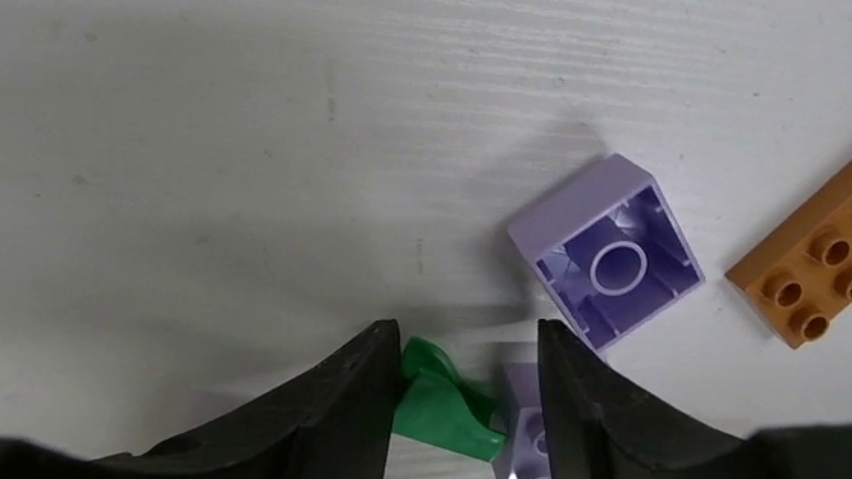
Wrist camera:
Query: Grasp planning: width of the small lilac brick at x=602, y=243? Reply in plain English.
Result: roughly 1.2 inches
Query: Estimate the camera's range to the small lilac brick at x=602, y=243. Reply in plain English.
Result: Its depth is about 5.1 inches.
